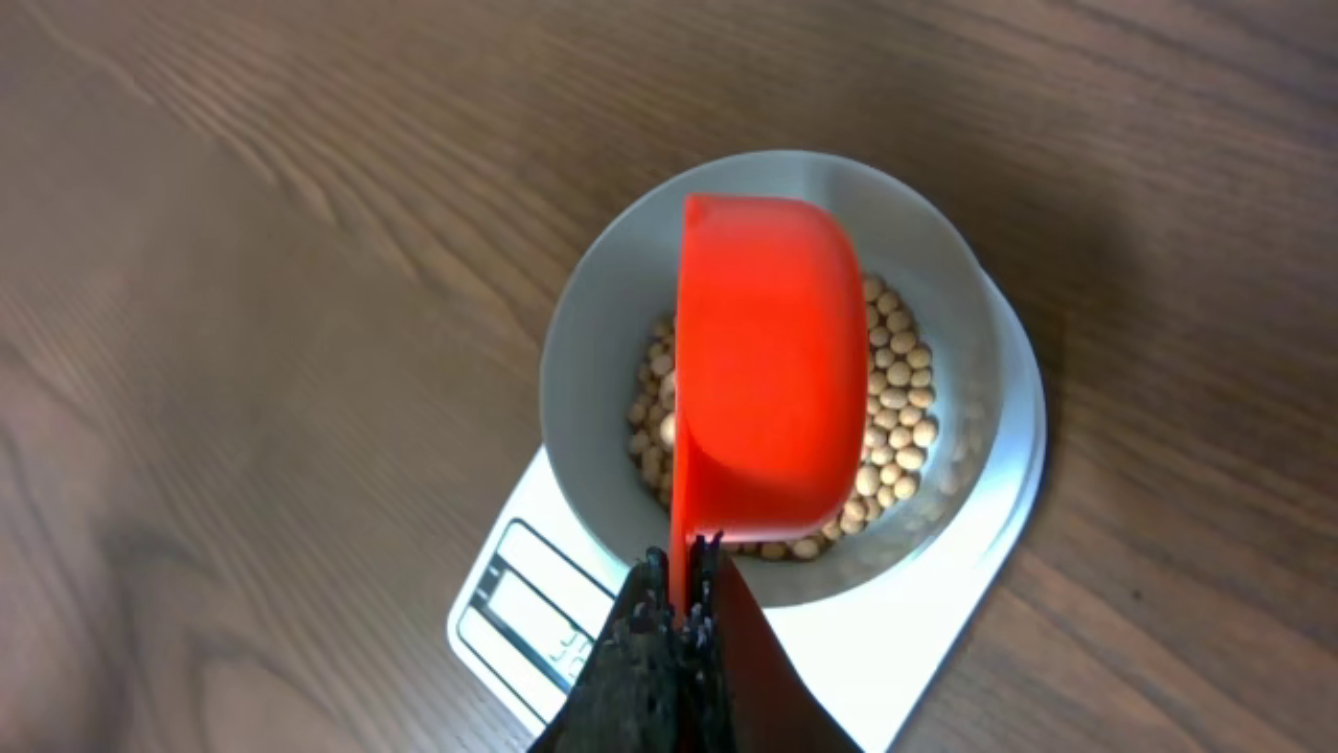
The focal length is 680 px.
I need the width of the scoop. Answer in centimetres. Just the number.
2.8
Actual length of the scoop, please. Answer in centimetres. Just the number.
5.5
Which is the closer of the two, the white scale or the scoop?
scoop
